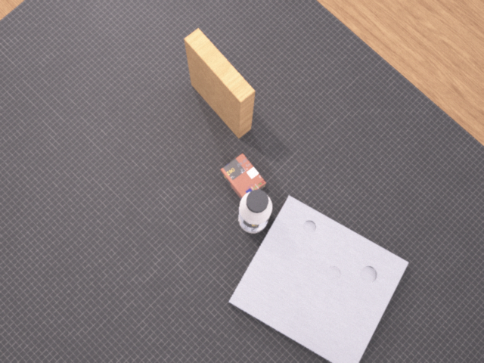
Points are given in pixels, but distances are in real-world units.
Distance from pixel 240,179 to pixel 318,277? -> about 192mm
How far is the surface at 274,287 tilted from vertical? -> about 90°
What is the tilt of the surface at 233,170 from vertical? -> about 90°
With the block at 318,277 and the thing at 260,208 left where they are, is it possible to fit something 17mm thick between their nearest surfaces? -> nope
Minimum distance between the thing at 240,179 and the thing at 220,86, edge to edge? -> about 32mm
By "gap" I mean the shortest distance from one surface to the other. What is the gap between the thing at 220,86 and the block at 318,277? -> about 125mm
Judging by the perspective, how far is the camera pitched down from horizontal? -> about 77°
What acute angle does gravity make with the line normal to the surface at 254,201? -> about 0°
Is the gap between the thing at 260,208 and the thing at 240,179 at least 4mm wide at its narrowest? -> yep
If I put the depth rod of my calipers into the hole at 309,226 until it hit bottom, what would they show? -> about 8mm
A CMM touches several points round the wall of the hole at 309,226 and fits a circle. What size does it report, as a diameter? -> about 20mm
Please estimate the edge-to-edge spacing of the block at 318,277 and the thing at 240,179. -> about 40mm
